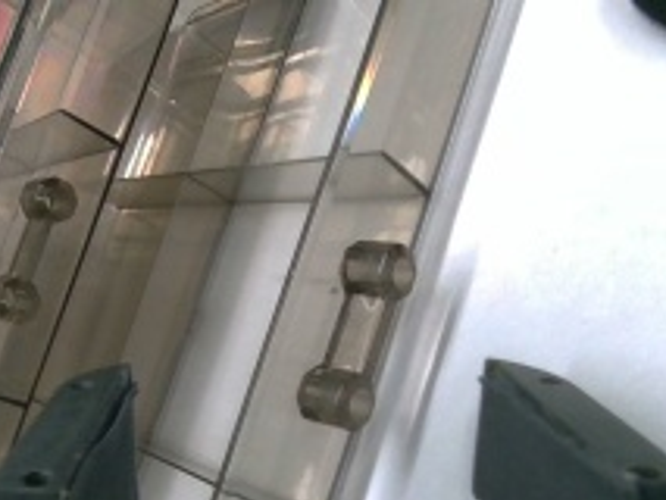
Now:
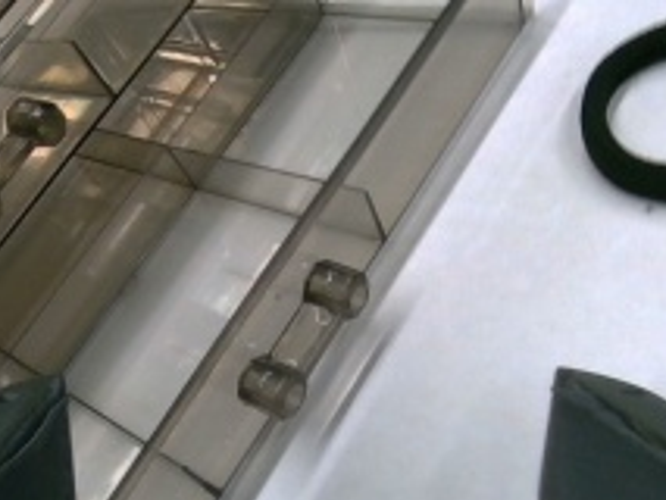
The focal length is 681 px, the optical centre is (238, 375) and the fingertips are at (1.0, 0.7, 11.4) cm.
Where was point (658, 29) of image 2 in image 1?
out of view
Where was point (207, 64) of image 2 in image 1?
[207, 73]
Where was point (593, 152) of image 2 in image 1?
[645, 2]
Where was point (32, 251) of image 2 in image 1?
[89, 319]
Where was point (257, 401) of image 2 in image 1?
[320, 418]
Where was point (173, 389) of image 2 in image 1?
[233, 421]
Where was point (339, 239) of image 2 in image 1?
[368, 213]
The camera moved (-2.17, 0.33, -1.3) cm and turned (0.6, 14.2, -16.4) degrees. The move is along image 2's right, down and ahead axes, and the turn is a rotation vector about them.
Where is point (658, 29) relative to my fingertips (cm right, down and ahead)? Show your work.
Same point in image 1: out of view, so can't triangulate
Depth ≈ 15.1 cm
Right of the camera ≈ 9.4 cm
Down from the camera ≈ -7.8 cm
From the fingertips = (right, down, depth) - fingertips = (9.4, -7.8, 15.1) - (1.0, 0.7, 11.4) = (8.4, -8.5, 3.7) cm
Would the fingertips close on that exact spot? no
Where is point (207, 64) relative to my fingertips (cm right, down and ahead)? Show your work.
Same point in image 1: (207, 73)
Lens distortion: small
Corrected for the turn = (207, 73) rotated by (-0.6, -14.2, 16.4) degrees = (125, 53)
Disparity in x = 125 - 207 = -82 px
Pixels from centre = 125 - 238 = -113 px
Depth = (focal length * move right - pixels from centre * move ahead) / disparity = (681 * (-2.17) - (-113) * (-1.3)) / (-82) = (-1477.77 - 146.9) / (-82) = -1624.67 / (-82) = 19.8 cm
Right of the camera = (x - centre x) * depth / focal length = (207 - 238) * 19.8 / 681 = -0.9 cm
Down from the camera = (y - centre y) * depth / focal length = (64 - 375) * 19.8 / 681 = -9.0 cm
From the fingertips = (right, down, depth) - fingertips = (-0.9, -9.0, 19.8) - (1.0, 0.7, 11.4) = (-1.9, -9.7, 8.4) cm
Would the fingertips close on that exact spot? no
